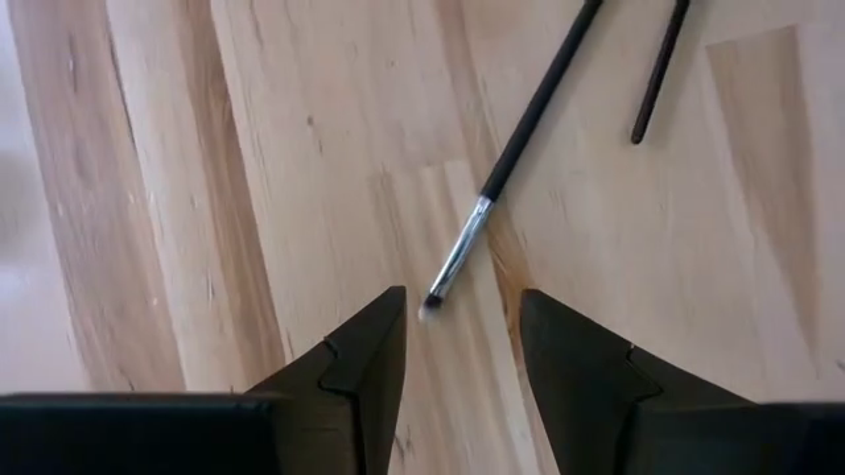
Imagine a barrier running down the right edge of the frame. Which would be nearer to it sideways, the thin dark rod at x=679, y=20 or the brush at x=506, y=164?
The thin dark rod.
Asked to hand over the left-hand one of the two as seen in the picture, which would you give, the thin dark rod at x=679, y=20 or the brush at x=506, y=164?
The brush.
